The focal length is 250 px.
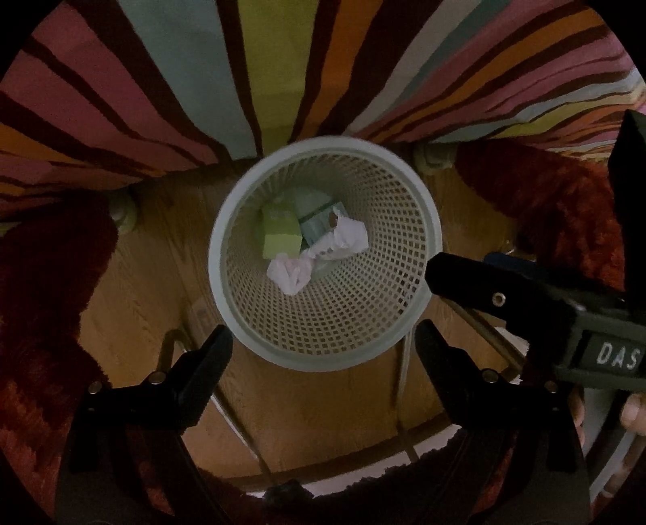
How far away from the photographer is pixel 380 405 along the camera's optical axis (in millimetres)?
640

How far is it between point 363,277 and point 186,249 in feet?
1.026

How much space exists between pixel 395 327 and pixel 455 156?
0.304 metres

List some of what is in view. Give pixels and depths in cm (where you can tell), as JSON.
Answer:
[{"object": "pale mesh waste basket", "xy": [242, 323]}, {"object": "wooden floor", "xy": [323, 396], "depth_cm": 57.1}, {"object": "light blue carton", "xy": [318, 227], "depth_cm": 38.6}, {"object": "striped bedspread", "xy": [282, 60], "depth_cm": 8.5}, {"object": "green box", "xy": [280, 238], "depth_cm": 35.4}]

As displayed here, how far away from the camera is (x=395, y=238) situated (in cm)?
33.3

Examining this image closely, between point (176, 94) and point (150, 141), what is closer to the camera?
point (176, 94)

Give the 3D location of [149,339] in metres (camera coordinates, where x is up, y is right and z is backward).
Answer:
(-0.164, -0.371, -0.418)

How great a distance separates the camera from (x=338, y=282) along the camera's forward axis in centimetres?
41.9

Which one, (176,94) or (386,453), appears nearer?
(176,94)

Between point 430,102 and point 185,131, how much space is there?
0.574 ft

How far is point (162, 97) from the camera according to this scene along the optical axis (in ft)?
0.264

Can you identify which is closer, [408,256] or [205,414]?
[408,256]

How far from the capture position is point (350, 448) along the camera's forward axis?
683 mm

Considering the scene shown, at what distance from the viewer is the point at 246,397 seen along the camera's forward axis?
516 mm

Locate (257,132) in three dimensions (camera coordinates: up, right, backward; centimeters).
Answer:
(10.9, -5.5, -18.3)

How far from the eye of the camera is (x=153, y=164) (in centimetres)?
17.0

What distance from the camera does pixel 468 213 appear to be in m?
0.546

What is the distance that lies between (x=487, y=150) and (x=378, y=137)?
0.162 metres
